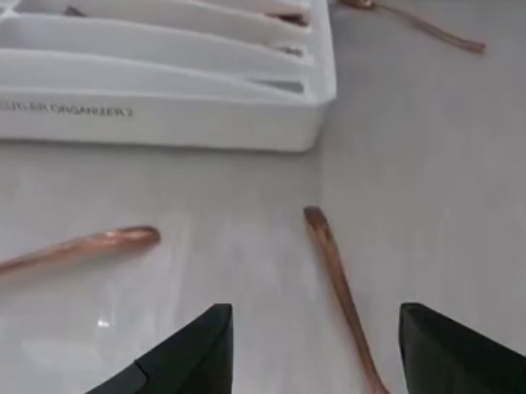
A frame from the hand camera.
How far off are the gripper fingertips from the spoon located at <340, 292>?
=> 152 millimeters.
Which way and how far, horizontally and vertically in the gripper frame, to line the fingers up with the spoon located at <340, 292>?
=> Right 21 millimeters and down 58 millimeters.
